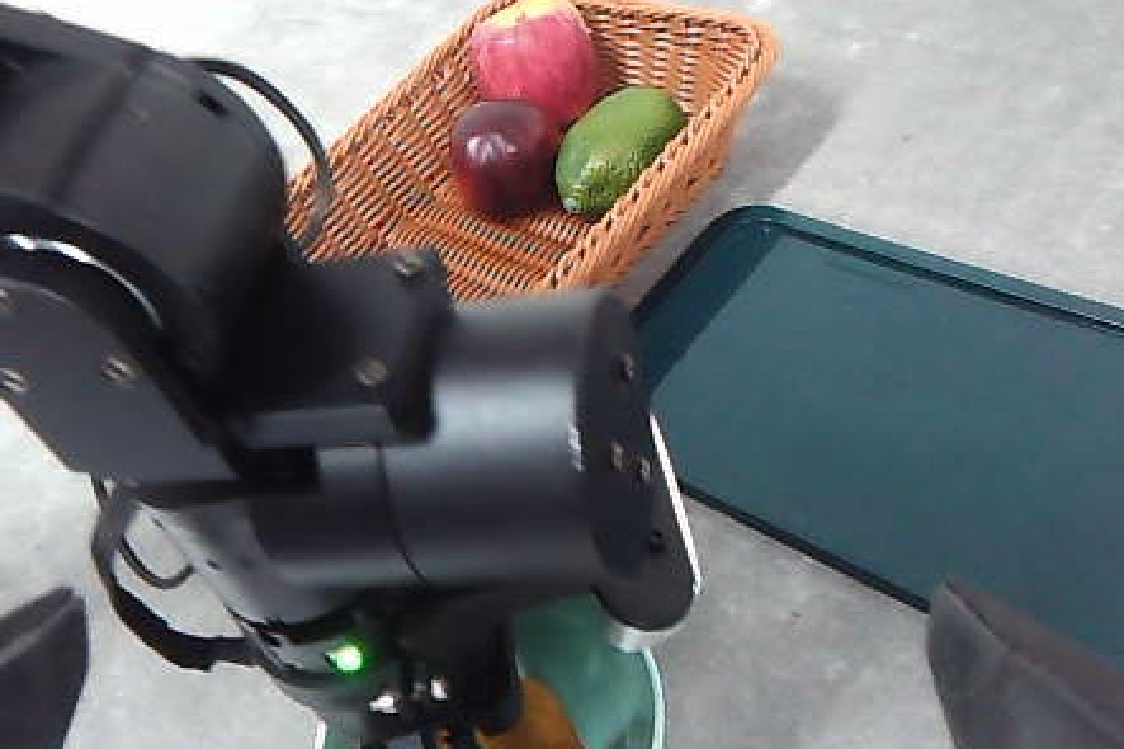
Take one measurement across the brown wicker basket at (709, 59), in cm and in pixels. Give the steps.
True size ≈ 19.3 cm
Opposite edges: (360, 118), (713, 175)
Size in the image = sqrt((713 - 360)^2 + (175 - 118)^2) = 358 px
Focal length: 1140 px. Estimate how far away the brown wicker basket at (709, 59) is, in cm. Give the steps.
Depth = focal length * true size / size in the image = 1140 * 19.3 / 358 = 61.5 cm
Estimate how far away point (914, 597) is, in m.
0.423
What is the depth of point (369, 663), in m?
0.285
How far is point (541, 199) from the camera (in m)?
0.605
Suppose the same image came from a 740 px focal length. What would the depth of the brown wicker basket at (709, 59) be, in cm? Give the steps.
Depth = focal length * true size / size in the image = 740 * 19.3 / 358 = 39.9 cm
